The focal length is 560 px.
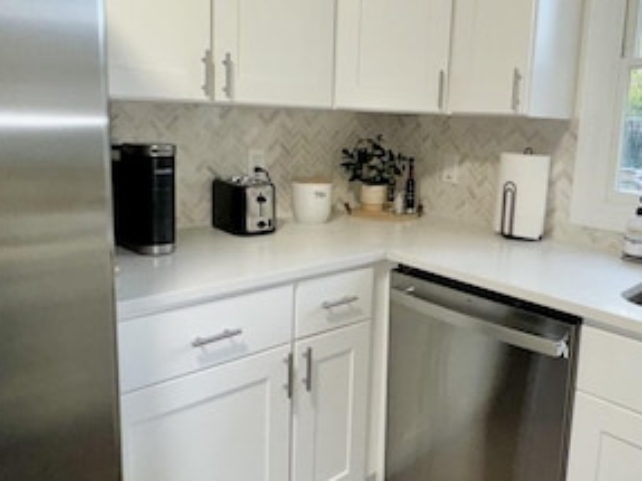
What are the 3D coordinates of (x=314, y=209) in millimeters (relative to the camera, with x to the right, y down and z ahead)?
(-9, -131, 2175)

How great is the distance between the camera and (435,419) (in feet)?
5.78

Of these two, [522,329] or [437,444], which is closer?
[522,329]

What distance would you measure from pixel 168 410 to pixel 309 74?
3.66 ft

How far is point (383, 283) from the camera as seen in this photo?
1.85 metres

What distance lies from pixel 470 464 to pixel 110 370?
43.5 inches

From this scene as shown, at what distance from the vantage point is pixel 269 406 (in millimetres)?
1658

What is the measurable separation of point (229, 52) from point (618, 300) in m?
1.29

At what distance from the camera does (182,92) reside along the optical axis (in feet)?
5.31

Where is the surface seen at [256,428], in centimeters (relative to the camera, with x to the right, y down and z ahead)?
(-16, 51, 164)

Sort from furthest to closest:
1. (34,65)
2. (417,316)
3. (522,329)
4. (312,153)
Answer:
(312,153), (417,316), (522,329), (34,65)

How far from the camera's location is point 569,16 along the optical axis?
5.94 ft

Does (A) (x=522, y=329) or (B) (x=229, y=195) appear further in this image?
(B) (x=229, y=195)

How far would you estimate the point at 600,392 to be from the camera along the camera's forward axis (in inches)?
53.4

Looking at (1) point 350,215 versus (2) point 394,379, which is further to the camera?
(1) point 350,215

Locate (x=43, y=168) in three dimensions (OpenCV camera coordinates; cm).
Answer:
(-43, -12, 94)

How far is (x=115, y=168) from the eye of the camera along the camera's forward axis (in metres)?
1.73

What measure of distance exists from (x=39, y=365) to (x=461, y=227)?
1.64 m

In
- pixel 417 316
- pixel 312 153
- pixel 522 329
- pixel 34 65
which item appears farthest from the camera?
pixel 312 153

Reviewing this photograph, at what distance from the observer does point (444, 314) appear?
165cm

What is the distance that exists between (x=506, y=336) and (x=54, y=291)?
109 cm

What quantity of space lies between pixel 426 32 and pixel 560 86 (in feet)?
1.66

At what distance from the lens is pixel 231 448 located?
1.60 metres
